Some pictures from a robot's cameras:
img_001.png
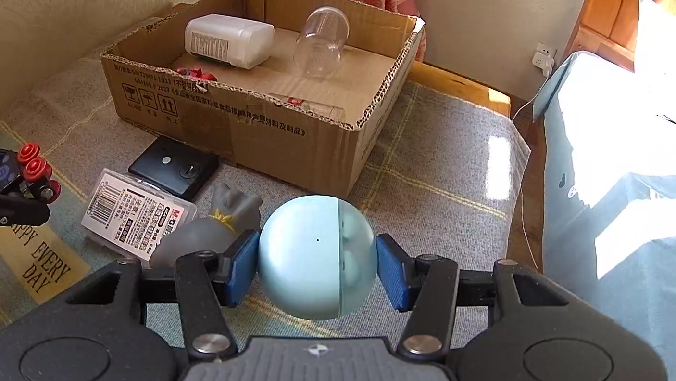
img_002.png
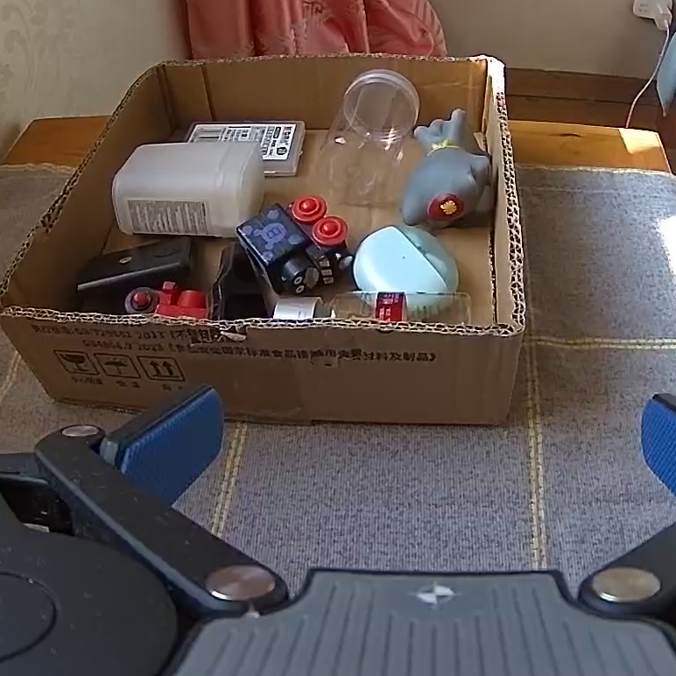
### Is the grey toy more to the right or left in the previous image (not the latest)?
left

